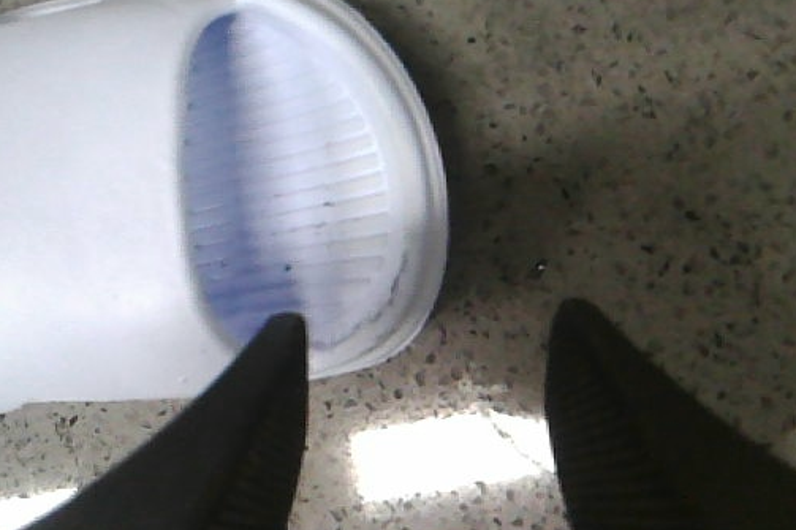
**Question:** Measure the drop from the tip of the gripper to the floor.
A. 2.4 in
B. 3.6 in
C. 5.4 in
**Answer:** A.

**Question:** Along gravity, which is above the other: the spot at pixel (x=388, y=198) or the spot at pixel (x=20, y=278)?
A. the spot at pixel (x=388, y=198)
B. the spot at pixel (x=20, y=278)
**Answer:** B.

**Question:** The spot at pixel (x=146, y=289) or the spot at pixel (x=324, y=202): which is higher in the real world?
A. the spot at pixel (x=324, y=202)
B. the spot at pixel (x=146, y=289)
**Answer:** B.

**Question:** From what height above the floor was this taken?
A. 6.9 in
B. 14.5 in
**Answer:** A.

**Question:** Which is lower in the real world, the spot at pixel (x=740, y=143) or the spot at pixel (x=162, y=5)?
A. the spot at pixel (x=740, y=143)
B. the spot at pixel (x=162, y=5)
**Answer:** A.

